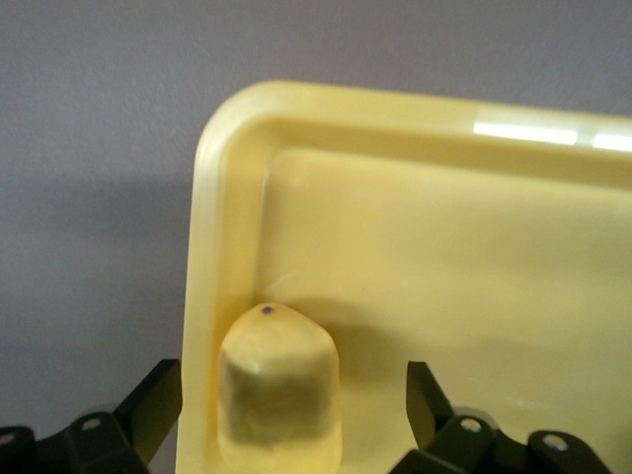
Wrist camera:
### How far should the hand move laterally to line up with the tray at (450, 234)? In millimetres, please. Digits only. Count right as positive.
+74

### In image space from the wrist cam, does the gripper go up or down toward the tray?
up

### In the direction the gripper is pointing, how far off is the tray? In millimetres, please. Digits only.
27

